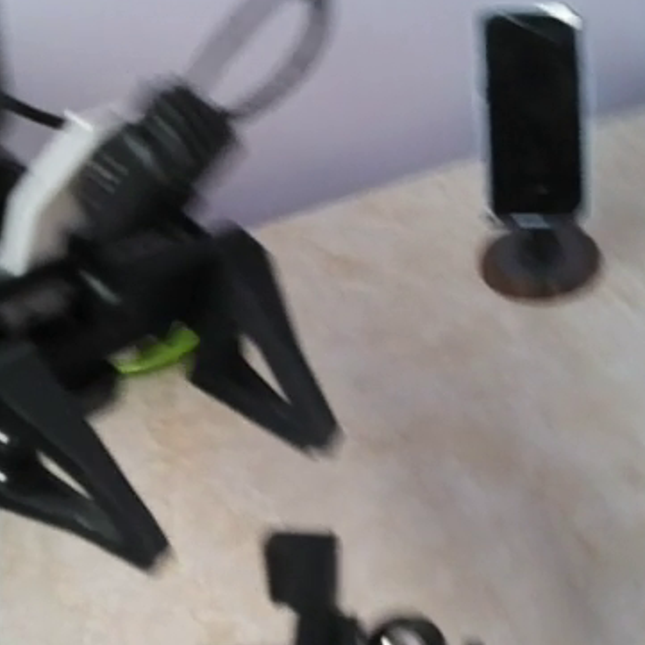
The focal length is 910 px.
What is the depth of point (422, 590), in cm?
51.0
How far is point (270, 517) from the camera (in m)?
0.576
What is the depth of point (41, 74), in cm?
72.3
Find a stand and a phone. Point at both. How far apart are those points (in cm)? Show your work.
Stand: at (551, 261), depth ≈ 66.8 cm
Phone: at (531, 45), depth ≈ 58.2 cm
Offset in the image plane ≈ 14.4 cm
Depth offset = 66.8 - 58.2 = 8.6 cm
Total distance = √(offset in the image plane² + depth offset²) = √(14.4² + 8.6²) = 16.8 cm
